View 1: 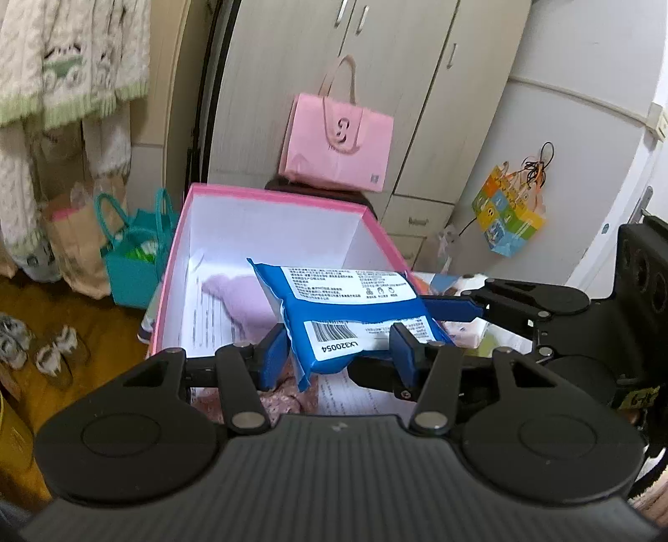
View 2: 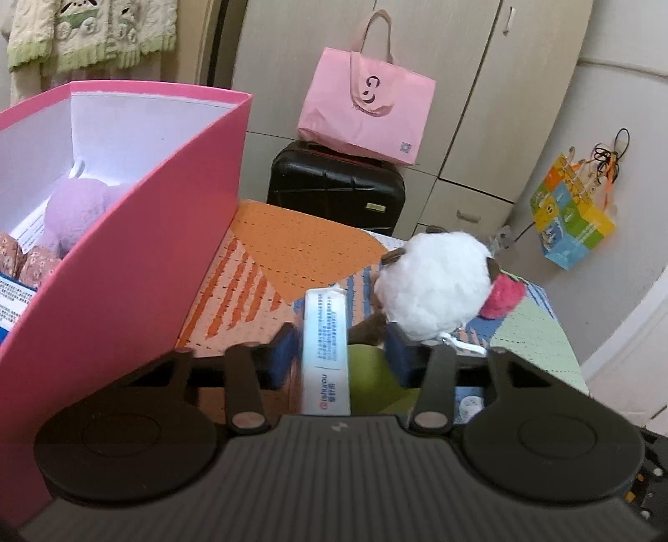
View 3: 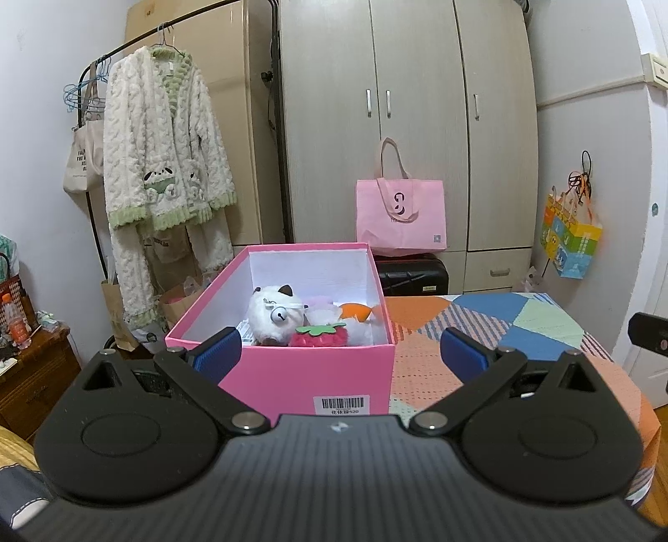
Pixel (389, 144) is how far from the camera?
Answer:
43.0 inches.
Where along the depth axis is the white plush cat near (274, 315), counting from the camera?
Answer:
14.0 inches.
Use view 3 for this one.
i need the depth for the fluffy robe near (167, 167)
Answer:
34.1 inches.
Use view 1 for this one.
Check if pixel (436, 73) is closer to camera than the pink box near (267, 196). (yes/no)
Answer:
No.
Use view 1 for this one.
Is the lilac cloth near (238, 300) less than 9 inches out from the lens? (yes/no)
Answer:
No.
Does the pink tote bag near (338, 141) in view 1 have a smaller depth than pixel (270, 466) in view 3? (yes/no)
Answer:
No.
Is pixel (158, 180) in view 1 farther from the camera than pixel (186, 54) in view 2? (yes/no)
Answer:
Yes.
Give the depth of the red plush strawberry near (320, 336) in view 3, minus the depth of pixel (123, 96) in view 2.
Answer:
5.5 inches.
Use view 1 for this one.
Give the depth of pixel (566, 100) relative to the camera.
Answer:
29.8 inches.
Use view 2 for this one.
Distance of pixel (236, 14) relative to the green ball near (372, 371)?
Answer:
39.9 inches.
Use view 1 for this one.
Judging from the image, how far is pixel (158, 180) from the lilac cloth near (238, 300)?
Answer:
38.3 inches.
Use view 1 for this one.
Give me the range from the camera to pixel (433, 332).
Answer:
7.5 inches.
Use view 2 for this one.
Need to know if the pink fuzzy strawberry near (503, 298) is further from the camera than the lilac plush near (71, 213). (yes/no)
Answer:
Yes.
